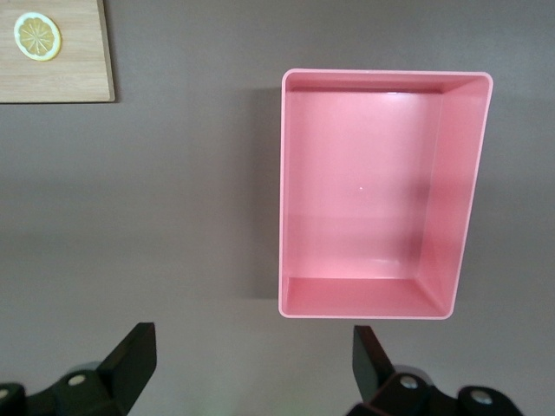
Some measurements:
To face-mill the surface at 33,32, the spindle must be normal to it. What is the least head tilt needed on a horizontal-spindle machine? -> 90°
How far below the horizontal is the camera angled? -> 74°
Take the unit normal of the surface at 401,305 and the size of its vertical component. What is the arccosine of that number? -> 88°
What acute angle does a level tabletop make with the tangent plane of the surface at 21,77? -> 3°
